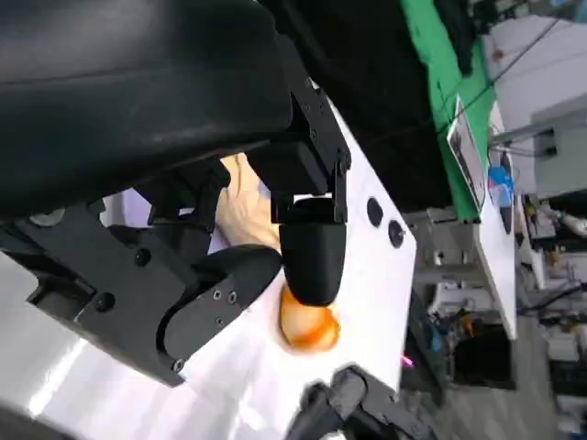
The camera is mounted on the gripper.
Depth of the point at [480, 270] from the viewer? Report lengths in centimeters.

It's about 129.1 centimeters away.

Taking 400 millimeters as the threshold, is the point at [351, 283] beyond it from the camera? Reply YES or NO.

YES.

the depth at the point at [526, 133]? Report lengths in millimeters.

I'd say 1312 millimeters.

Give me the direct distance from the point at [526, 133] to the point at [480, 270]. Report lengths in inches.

They're about 21.1 inches apart.

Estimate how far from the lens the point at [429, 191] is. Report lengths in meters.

That's 1.030 meters.

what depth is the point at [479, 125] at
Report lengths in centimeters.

126.4 centimeters.

